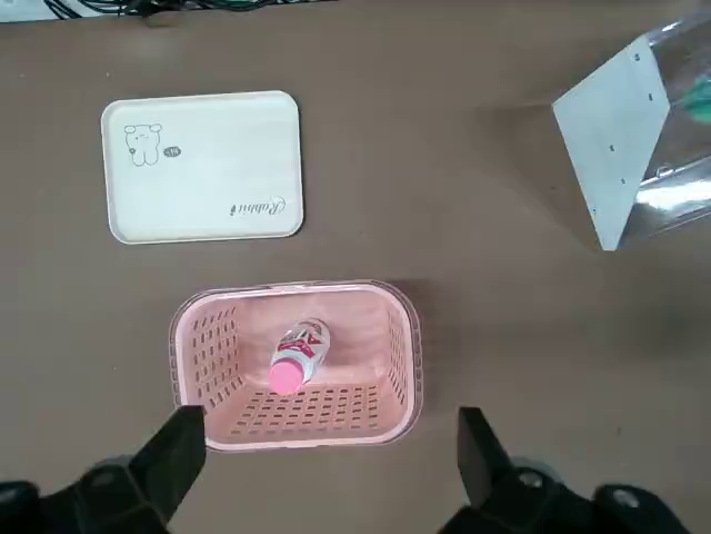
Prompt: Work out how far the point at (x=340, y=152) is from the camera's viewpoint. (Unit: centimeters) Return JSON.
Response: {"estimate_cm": 66.3}

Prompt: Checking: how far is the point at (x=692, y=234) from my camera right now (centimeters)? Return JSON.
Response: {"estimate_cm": 65.4}

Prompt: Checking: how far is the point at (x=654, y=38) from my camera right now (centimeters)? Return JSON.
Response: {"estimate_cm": 43.7}

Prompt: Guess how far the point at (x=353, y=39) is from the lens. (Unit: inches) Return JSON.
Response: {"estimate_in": 25.7}

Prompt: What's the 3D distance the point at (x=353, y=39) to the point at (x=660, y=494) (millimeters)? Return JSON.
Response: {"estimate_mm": 858}

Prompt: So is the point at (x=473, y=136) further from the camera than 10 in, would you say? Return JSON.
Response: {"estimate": true}

